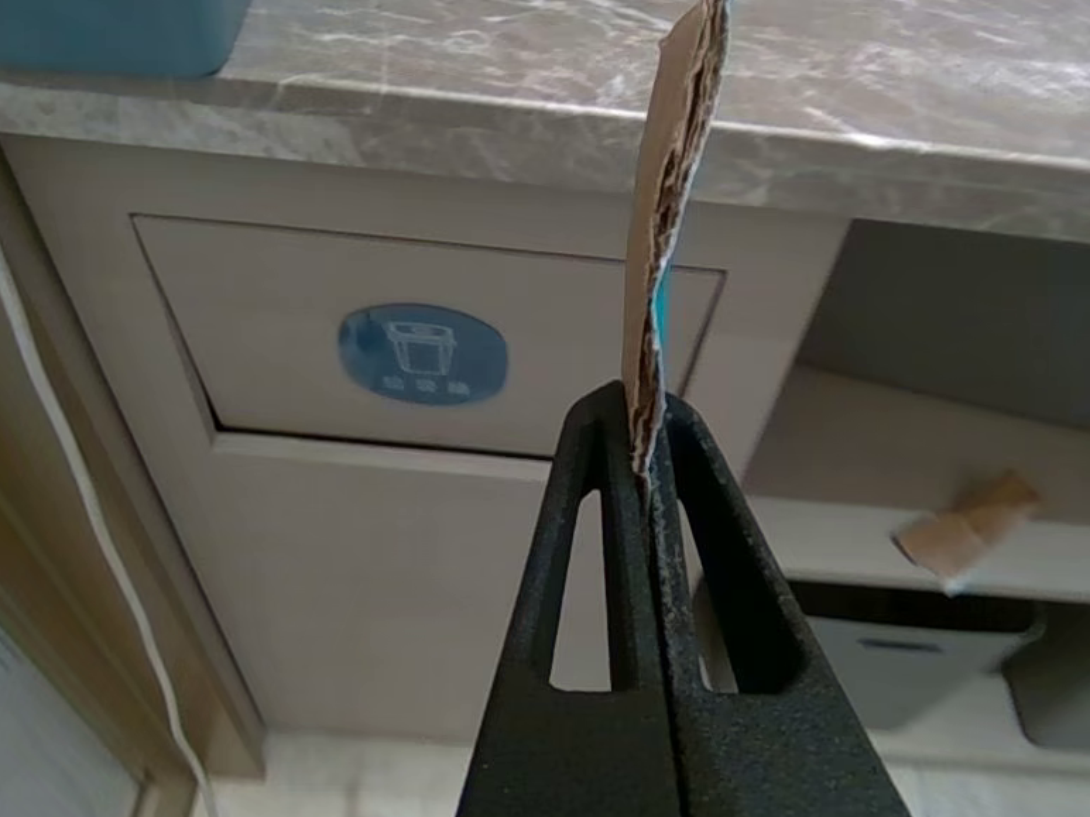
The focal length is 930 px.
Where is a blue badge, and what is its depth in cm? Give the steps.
Pixel: (421, 353)
Endpoints: (339, 343), (507, 364)
Apparent span = √((507 − 339)² + (364 − 343)²) = 169 px
True span ≈ 9.8 cm
Depth = focal length × true span / apparent span = 930 × 9.8 / 169 = 53.9 cm
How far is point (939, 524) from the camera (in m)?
0.773
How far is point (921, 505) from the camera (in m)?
0.791
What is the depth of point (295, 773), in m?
1.049
